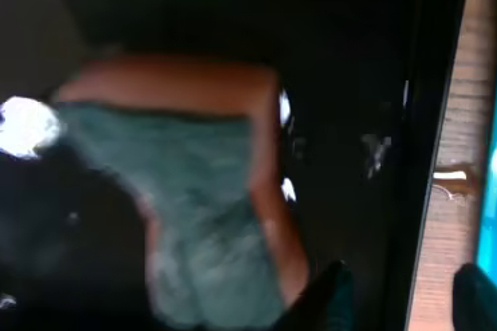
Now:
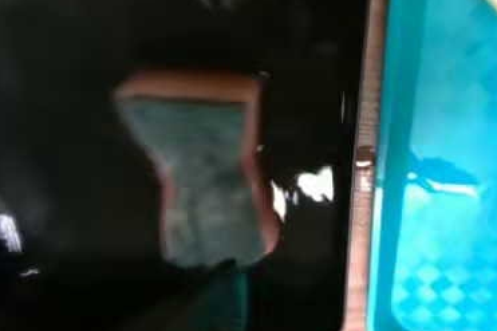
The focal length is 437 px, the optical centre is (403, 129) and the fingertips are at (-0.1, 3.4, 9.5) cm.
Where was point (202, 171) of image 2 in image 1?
[191, 211]
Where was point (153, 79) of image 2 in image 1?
[112, 74]
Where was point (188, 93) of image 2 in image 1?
[162, 100]
